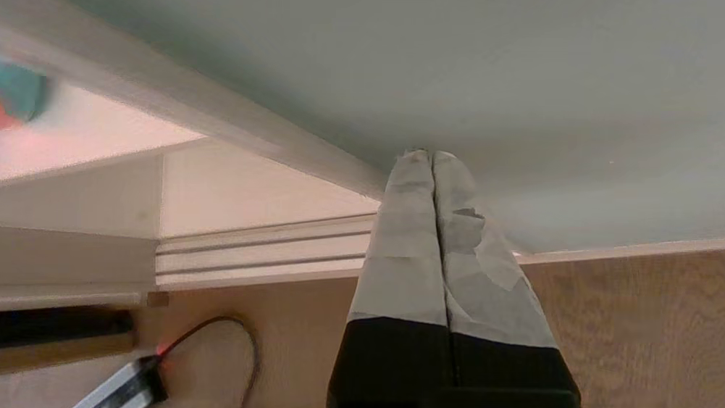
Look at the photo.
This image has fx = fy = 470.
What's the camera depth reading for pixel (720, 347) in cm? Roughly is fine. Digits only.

66

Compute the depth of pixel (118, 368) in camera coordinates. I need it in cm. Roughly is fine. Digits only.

109

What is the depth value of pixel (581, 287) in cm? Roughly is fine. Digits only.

74

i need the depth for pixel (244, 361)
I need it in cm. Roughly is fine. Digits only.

96

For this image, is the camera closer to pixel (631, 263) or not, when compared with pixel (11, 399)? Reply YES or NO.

YES.

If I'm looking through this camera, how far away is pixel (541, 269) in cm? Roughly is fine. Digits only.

77

